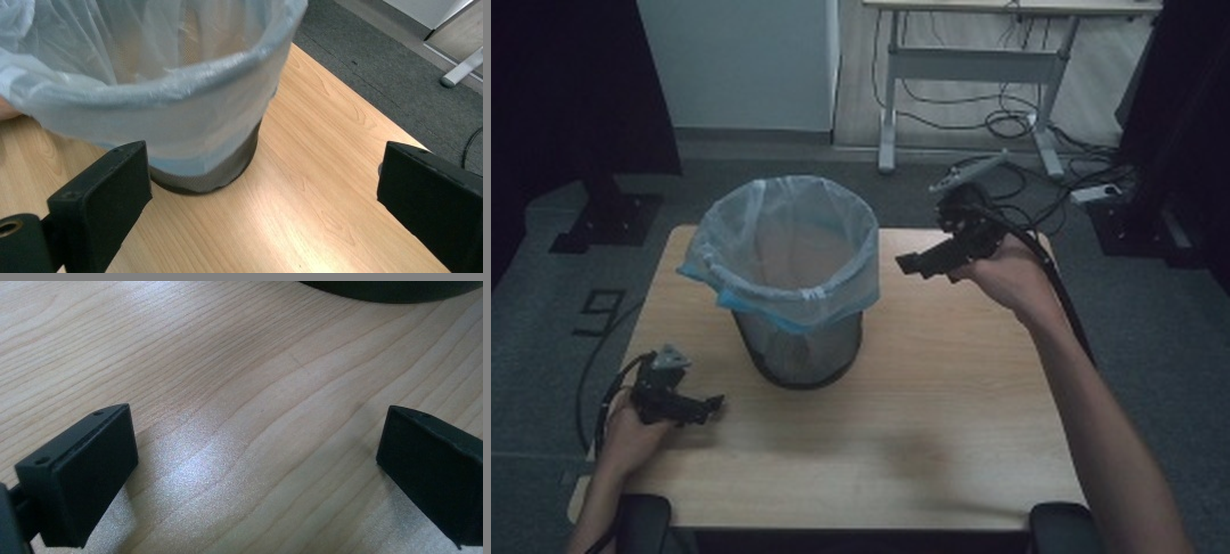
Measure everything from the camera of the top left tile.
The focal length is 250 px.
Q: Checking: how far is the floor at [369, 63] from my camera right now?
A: 136.1 cm
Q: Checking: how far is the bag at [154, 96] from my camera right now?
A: 12.7 cm
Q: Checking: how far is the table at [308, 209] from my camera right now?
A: 36.6 cm
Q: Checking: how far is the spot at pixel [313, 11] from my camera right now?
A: 156.8 cm
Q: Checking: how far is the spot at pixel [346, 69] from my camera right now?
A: 133.4 cm
